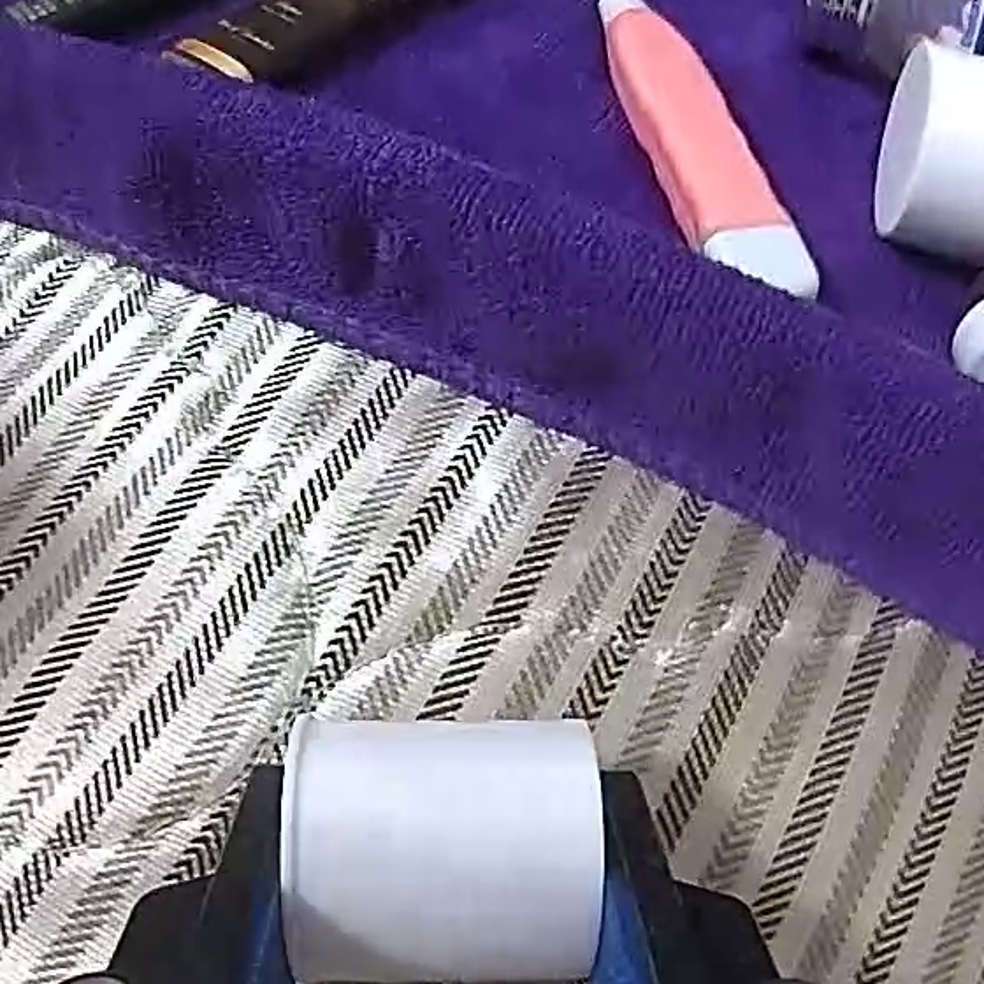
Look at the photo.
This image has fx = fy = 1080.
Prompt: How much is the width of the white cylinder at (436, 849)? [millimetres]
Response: 31 millimetres

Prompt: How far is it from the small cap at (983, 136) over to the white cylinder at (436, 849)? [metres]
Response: 0.133 metres

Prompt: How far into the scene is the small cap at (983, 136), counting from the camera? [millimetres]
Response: 146 millimetres

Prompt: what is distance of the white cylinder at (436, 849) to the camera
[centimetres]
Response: 10.1 centimetres

